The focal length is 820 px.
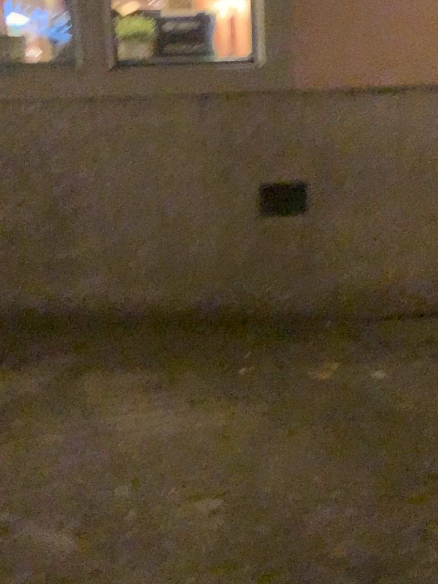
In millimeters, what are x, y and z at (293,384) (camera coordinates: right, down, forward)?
(365, 455, 4027)

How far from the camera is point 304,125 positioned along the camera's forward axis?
496 centimetres

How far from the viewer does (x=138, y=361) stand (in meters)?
4.35

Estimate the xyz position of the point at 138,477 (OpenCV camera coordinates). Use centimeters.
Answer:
(-29, 68, 302)

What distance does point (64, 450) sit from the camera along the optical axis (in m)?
3.24

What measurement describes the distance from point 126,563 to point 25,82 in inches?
122

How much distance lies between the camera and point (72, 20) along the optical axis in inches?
186

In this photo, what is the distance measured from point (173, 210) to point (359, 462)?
225cm

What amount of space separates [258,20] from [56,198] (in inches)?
62.5

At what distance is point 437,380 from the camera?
4086 mm

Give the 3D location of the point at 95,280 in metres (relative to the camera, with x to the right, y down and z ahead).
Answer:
(-0.73, -0.07, 4.89)

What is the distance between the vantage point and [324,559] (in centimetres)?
250

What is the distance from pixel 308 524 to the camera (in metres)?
2.69

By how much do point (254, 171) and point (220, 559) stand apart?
2896 mm

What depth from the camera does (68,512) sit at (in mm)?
2768

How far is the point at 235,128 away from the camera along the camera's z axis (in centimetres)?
489
